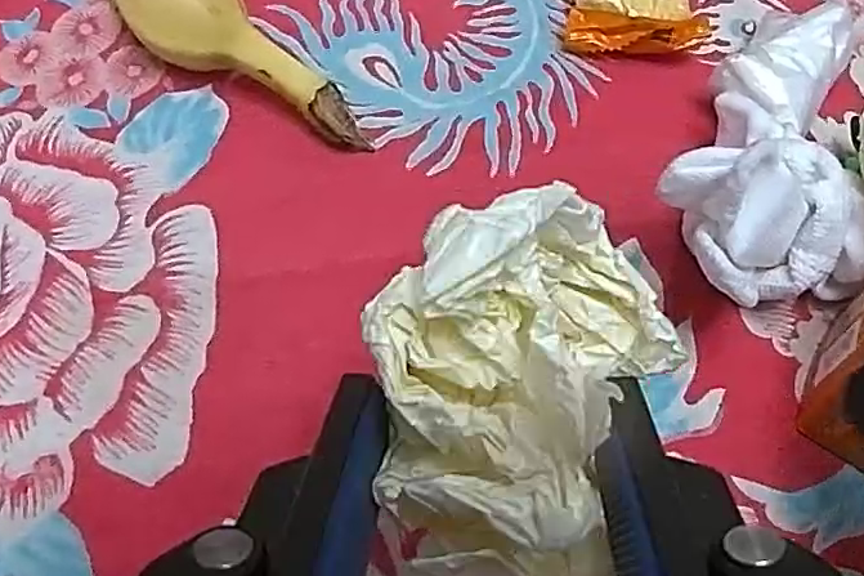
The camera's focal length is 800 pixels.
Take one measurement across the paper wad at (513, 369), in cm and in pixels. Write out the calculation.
True span ≈ 5.7 cm
Edge pixels: (459, 573), (563, 184)
Apparent span = √((563 - 459)² + (573 - 184)²) = 403 px
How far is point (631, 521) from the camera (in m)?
0.086
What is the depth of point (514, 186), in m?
0.222
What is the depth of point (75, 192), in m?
0.187
